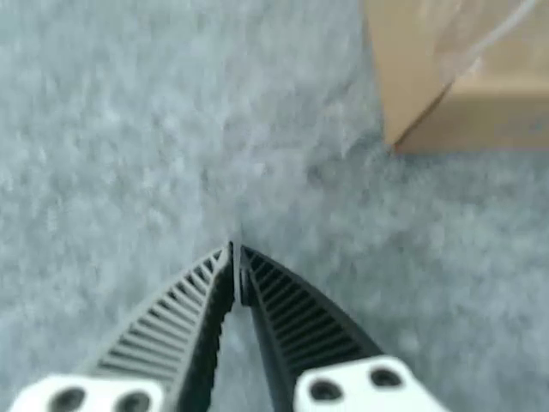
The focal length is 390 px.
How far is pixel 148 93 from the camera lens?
165mm

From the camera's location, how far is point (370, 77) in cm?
16.7

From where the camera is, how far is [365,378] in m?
0.075

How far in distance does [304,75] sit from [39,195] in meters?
0.119

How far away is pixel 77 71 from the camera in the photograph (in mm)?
168

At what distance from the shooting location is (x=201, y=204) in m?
0.154

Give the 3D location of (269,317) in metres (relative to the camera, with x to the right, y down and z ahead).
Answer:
(-0.001, 0.027, 0.099)

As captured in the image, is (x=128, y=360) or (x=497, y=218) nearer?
(x=128, y=360)

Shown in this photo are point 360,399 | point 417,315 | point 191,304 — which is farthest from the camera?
point 417,315

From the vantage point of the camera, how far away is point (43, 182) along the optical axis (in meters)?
0.156

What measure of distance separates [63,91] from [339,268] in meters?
0.137

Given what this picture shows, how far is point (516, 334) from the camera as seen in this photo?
0.143m

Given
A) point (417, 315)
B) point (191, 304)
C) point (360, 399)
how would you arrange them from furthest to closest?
point (417, 315), point (191, 304), point (360, 399)

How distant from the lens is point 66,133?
0.529ft

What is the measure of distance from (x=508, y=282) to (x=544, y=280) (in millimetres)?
14

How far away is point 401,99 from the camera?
14.6 cm

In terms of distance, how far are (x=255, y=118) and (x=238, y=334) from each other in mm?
86

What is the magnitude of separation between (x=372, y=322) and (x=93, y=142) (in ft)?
0.432

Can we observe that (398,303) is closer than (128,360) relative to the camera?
No

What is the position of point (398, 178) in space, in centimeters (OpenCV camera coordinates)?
(5.1, -1.3, 15.7)

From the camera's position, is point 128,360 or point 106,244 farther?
point 106,244

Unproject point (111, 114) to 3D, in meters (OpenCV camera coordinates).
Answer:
(-0.068, -0.040, 0.163)

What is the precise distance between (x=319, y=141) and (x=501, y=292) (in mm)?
90
